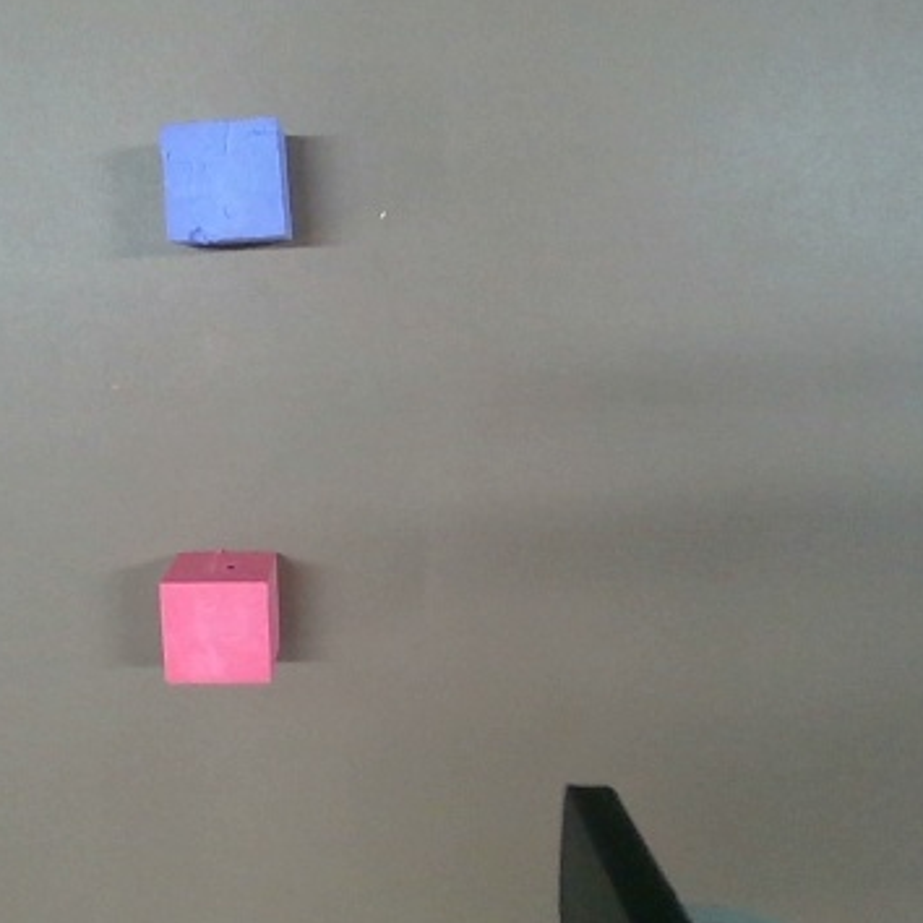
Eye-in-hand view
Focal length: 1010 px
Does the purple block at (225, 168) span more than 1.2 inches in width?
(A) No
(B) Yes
(B) Yes
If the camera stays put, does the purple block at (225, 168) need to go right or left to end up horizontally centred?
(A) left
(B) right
(B) right
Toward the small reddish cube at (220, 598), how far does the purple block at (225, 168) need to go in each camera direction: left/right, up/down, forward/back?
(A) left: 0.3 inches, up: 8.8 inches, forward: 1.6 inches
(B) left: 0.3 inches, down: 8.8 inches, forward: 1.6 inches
(B) left: 0.3 inches, down: 8.8 inches, forward: 1.6 inches
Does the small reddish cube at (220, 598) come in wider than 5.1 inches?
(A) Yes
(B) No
(B) No
